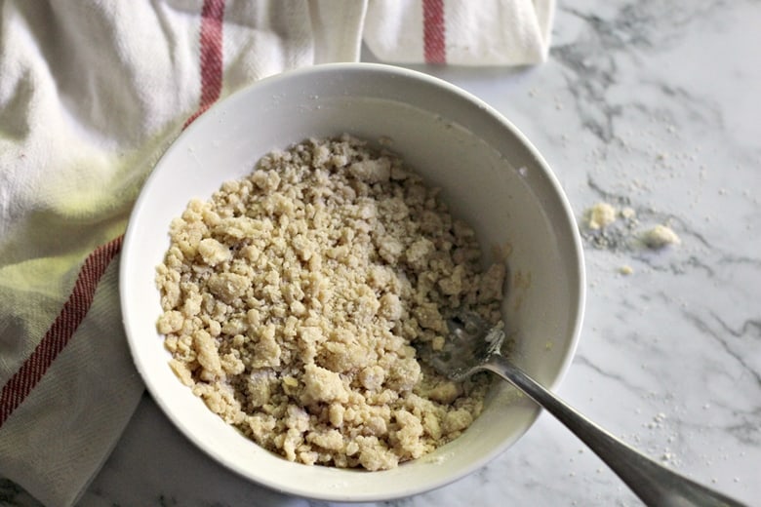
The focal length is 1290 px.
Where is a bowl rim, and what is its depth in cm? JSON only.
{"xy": [404, 74], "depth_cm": 46.0}
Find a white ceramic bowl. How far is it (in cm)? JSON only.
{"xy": [471, 192], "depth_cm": 48.3}
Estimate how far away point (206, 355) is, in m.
0.449
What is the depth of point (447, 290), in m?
0.471
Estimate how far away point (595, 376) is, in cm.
49.3
